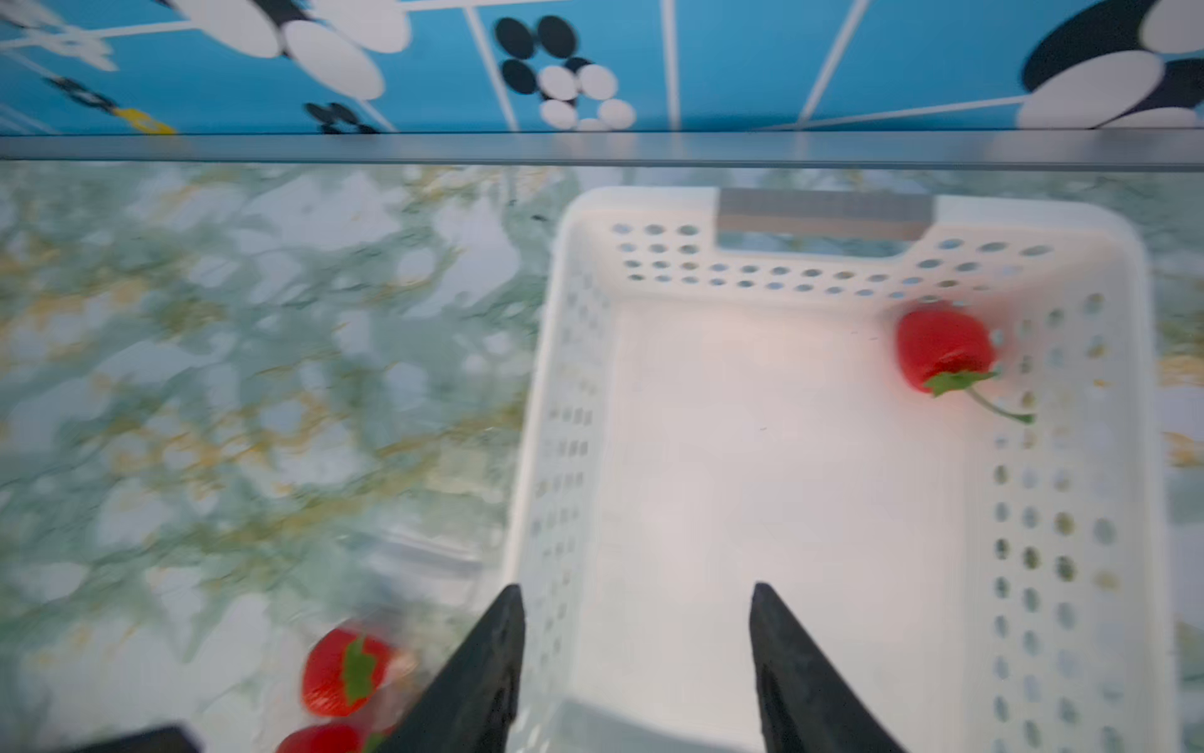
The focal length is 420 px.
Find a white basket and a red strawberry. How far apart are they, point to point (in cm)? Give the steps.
White basket: pixel (737, 450), depth ≈ 22.7 cm
Red strawberry: pixel (348, 657), depth ≈ 22.5 cm
Offset across the image ≈ 23.4 cm
Depth offset = 22.7 − 22.5 = 0.2 cm
Straight-line distance = √(offset across the image² + depth offset²) = √(23.4² + 0.2²) = 23.4 cm
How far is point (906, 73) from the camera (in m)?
0.235
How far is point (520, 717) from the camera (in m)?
0.178
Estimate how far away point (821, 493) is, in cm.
21.7
